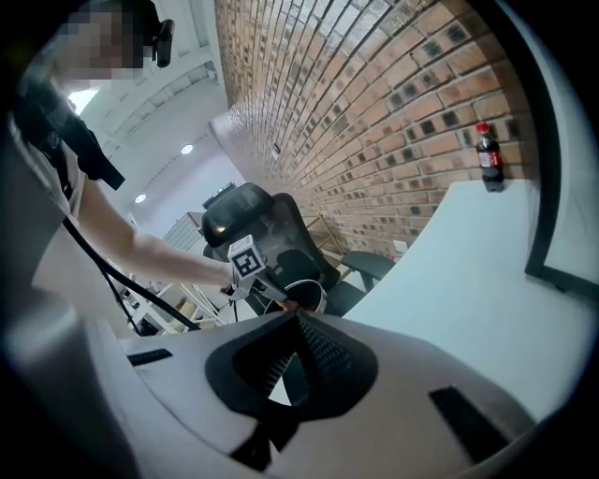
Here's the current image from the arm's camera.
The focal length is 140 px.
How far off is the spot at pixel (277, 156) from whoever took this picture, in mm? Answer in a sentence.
The distance between the lens and the spot at pixel (277, 156) is 1341 mm.
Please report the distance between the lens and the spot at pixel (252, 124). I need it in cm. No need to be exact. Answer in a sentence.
From the viewpoint of this photo, the spot at pixel (252, 124) is 125 cm away.
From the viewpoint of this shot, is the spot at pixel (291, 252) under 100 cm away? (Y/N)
Y
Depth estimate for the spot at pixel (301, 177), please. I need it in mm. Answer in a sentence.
The camera is separated from the spot at pixel (301, 177) by 1224 mm.
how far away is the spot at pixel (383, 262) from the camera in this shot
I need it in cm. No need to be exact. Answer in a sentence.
Along the camera's viewing axis, the spot at pixel (383, 262) is 42 cm out.
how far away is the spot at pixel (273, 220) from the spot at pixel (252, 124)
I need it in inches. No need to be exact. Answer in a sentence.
A straight line from the spot at pixel (252, 124) to the spot at pixel (273, 220) would be 53 in long.
